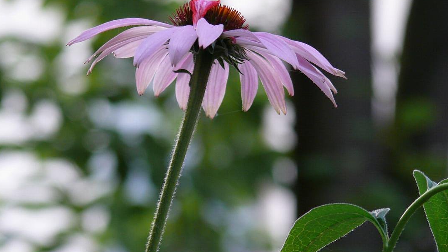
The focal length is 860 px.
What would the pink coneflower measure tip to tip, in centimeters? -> approximately 9.2 centimetres
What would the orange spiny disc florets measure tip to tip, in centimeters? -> approximately 2.8 centimetres
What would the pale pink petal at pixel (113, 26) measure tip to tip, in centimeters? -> approximately 3.2 centimetres
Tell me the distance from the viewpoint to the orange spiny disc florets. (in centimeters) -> approximately 32.6 centimetres
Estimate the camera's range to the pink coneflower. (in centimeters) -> approximately 28.4 centimetres
